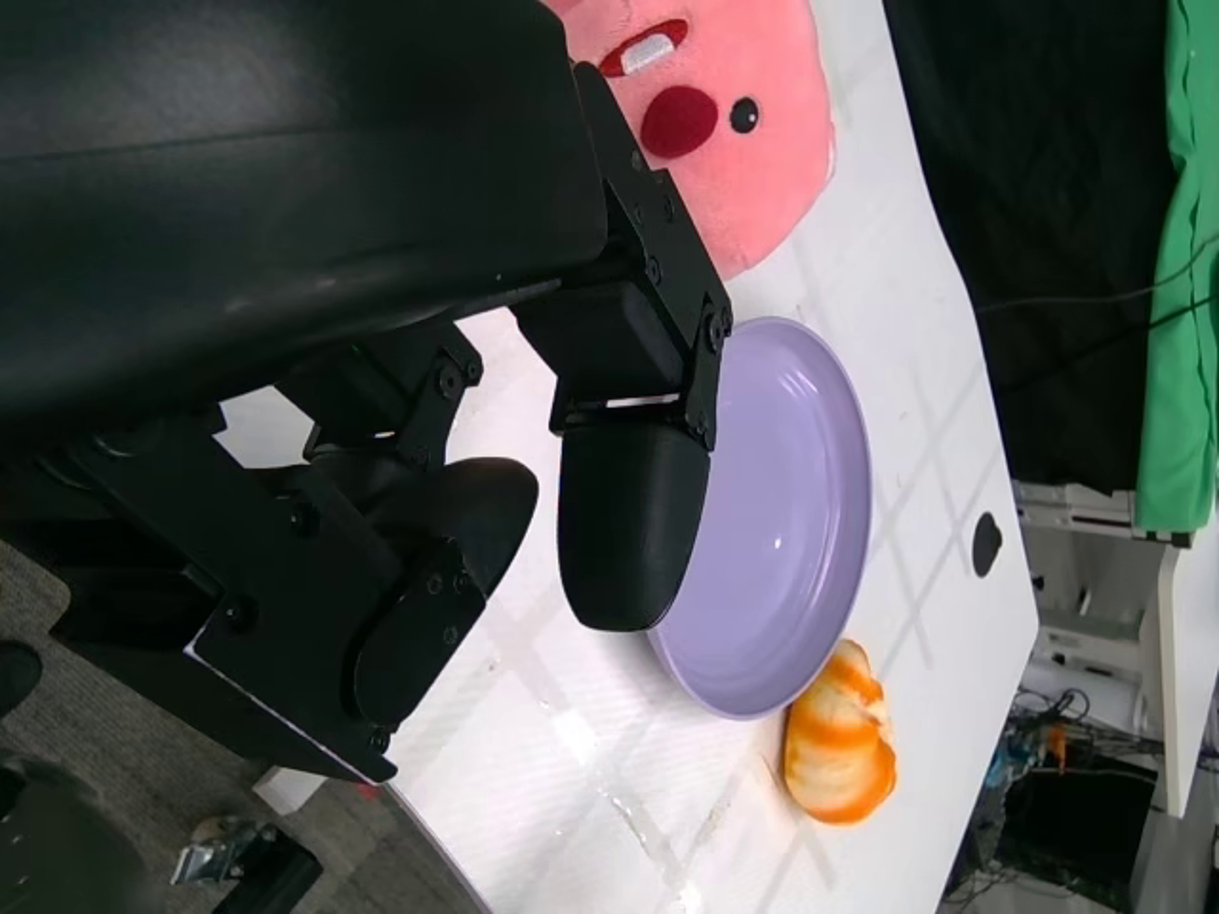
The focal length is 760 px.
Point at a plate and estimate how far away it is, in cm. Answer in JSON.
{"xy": [781, 516], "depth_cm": 42.6}
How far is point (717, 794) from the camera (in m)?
0.40
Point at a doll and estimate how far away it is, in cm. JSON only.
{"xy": [715, 115], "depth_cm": 21.8}
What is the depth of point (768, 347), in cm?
39.8
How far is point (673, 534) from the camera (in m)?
0.13
